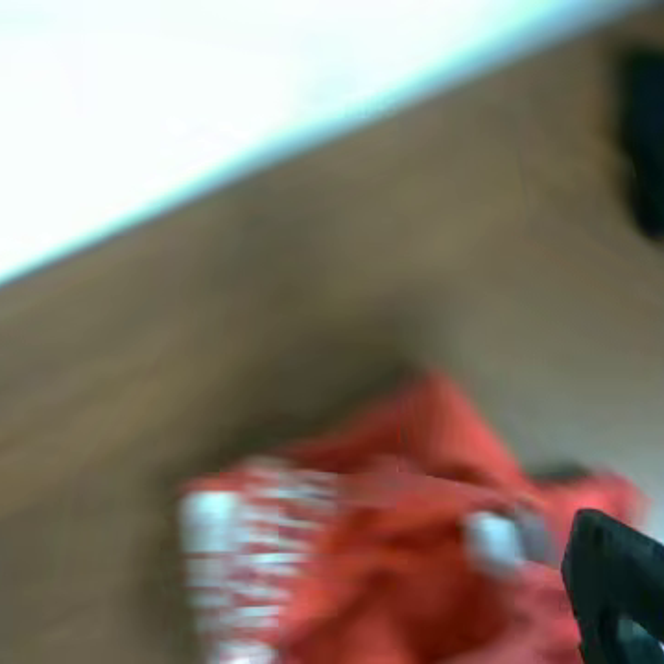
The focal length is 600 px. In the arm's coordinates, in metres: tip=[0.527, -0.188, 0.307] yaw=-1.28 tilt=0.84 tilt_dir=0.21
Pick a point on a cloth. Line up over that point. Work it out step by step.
Cloth: pixel (342, 578)
Spot straight below the gripper: (233, 564)
Offset right in the image: about 0.064 m
Offset up in the image: about -0.008 m
Image right, in the arm's axes = (cos(yaw), sin(yaw)) = (cos(-1.28), sin(-1.28)) = (0.287, -0.958)
Image up, in the arm's axes = (-sin(yaw), cos(yaw)) = (0.958, 0.287)
Move = offset right * image right + offset up * image up = 0.064 * (0.287, -0.958) + (-0.008) * (0.958, 0.287) = (0.011, -0.064) m
Goal = tip + move = (0.527, -0.188) + (0.011, -0.064) = (0.538, -0.252) m
Distance to move = sqrt(0.011^2 + (-0.064)^2) = 0.065 m
Already lined up (within 0.02 m)? 0.065 >= 0.02, so no
